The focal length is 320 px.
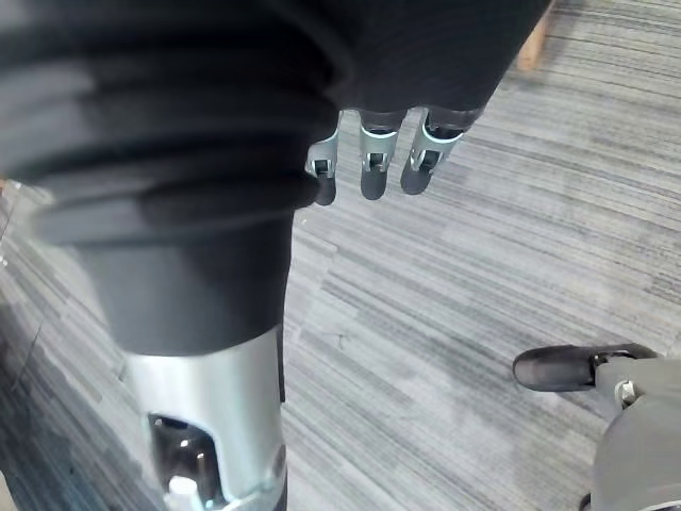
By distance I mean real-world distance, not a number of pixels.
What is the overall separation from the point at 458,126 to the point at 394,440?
0.62 meters

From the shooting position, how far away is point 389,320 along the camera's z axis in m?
0.63

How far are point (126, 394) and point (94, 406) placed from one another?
16.2cm

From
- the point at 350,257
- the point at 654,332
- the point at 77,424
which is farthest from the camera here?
the point at 77,424

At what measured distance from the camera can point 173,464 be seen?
0.187ft

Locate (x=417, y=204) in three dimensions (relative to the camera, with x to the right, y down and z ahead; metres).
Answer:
(0.166, -0.124, 0.634)

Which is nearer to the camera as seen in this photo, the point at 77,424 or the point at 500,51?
the point at 500,51

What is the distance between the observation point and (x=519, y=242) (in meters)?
0.56

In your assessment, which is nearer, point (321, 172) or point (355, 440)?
point (321, 172)

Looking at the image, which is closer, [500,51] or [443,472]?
[500,51]

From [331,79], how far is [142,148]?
1.45 inches

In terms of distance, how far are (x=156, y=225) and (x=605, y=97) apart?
734 mm

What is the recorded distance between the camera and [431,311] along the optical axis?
0.60m

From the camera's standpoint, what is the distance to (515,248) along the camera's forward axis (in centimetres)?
55.7

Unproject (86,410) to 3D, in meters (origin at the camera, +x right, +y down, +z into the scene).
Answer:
(-0.776, 0.450, 1.001)

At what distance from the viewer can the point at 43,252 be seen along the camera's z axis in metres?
1.24

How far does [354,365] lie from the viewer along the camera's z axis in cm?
65.0

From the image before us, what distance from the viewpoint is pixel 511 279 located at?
1.819 ft

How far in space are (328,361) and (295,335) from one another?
0.312ft

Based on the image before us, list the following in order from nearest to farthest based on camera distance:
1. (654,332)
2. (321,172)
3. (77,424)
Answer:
(321,172)
(654,332)
(77,424)

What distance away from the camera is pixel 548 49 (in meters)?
0.57

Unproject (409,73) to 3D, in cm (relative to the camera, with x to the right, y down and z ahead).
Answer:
(1.8, -4.6, 7.6)

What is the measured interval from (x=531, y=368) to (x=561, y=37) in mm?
579
